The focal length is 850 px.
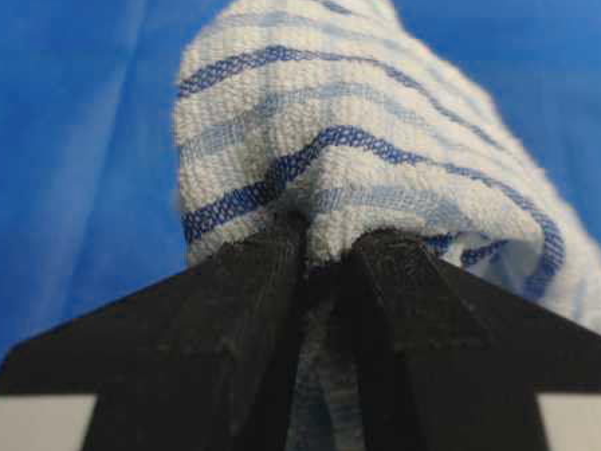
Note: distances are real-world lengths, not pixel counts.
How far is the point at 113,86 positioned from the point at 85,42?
0.047m

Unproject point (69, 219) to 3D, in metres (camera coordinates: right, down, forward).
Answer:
(-0.128, -0.003, 0.474)

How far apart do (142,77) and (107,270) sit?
1.360 ft

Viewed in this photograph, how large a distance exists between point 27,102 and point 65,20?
7.3 cm

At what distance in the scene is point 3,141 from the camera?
0.508 m

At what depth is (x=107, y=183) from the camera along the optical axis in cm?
48.7

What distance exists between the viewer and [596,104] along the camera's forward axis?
0.501m

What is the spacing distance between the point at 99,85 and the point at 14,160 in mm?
72

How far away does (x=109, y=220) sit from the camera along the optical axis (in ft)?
1.549

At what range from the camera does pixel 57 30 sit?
22.05 inches

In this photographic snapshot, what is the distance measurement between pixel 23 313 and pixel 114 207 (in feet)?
1.232

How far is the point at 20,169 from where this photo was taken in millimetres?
496

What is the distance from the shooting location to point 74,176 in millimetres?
491

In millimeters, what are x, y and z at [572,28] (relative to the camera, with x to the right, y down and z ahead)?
(172, -125, 535)

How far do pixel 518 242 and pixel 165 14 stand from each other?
0.459 meters

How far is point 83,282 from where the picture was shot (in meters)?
0.126

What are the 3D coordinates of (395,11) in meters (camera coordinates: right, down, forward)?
(0.062, -0.140, 0.553)

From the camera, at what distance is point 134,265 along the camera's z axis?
0.148 m
